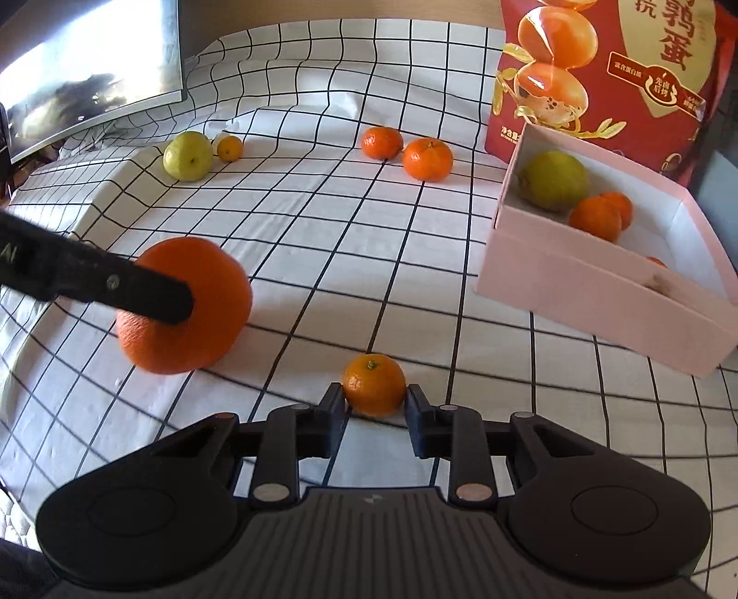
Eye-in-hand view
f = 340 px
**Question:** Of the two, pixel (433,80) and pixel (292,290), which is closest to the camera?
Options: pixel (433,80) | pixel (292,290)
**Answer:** pixel (292,290)

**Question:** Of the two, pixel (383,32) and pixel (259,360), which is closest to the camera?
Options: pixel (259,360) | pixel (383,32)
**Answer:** pixel (259,360)

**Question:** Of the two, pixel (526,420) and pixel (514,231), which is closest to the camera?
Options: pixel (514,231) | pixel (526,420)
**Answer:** pixel (526,420)

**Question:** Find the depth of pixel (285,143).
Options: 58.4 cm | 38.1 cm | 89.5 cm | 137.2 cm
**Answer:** 38.1 cm

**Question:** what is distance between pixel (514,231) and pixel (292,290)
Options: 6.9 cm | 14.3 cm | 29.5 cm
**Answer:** 14.3 cm

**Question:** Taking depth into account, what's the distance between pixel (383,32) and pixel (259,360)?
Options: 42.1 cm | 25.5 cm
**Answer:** 42.1 cm

